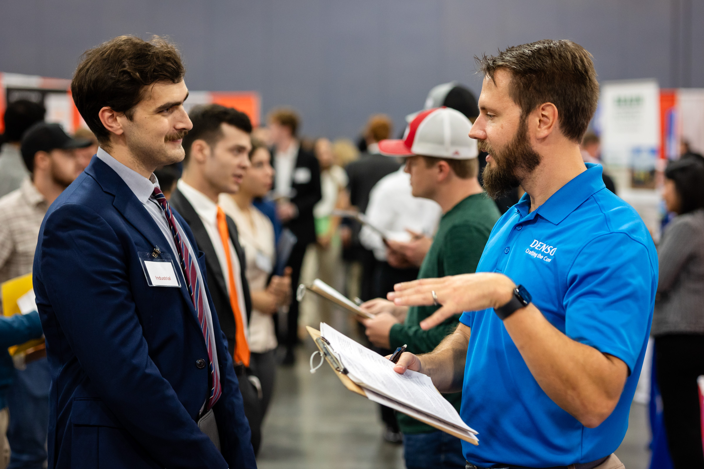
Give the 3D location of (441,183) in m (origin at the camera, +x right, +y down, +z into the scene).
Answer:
(0.34, -0.19, 2.21)

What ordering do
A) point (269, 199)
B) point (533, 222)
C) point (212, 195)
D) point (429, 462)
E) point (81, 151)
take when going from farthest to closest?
point (269, 199) → point (81, 151) → point (212, 195) → point (429, 462) → point (533, 222)

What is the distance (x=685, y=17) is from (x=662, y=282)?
942cm

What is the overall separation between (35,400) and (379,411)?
2518mm

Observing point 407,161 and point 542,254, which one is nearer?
point 542,254

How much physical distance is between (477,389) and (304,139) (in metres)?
6.44

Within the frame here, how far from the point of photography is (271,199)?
6.82 meters

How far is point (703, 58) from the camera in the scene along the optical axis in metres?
10.6

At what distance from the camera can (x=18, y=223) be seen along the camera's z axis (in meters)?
2.70

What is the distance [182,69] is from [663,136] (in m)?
9.21

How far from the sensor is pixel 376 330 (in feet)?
6.71

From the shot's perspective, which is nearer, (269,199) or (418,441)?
(418,441)

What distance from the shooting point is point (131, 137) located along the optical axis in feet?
4.77

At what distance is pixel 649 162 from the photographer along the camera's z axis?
5465mm

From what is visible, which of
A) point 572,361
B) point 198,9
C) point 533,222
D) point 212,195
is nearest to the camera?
point 572,361

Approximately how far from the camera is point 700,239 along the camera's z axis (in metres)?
3.08

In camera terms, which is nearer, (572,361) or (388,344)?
(572,361)

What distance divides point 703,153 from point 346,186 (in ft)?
12.2

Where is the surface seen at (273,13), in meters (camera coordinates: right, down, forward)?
(-1.37, -3.88, 10.34)

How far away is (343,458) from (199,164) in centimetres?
217

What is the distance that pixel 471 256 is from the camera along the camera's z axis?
6.44 ft

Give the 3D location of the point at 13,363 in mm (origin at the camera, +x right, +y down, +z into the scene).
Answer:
(-1319, 504, 2301)

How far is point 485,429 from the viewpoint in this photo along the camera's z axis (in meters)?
1.31
